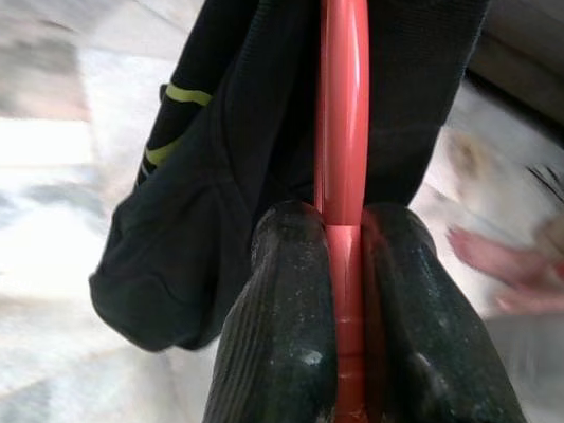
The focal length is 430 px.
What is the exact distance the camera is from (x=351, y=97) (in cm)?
8.3

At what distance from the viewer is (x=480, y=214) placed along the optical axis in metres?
1.08

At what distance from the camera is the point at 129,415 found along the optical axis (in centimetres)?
66.8

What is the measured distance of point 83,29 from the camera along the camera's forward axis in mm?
993

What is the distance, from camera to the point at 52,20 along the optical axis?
0.98 metres

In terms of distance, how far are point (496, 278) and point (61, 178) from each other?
95.7 centimetres

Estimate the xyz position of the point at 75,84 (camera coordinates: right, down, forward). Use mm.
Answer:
(-440, -272, 922)

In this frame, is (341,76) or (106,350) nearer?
(341,76)

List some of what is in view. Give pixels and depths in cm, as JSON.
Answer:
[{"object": "red bar", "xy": [341, 102], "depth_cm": 8.3}]

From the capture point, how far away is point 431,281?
64 mm

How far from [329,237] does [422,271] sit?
0.066 ft

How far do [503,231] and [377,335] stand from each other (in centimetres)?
115.7

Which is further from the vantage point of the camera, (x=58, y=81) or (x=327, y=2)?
(x=58, y=81)

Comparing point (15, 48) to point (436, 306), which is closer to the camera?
point (436, 306)

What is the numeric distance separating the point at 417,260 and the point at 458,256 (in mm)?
1000

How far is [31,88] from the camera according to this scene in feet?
2.92

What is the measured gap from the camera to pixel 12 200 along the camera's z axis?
779 millimetres

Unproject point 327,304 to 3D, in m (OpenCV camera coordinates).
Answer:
(0.007, 0.013, 0.061)
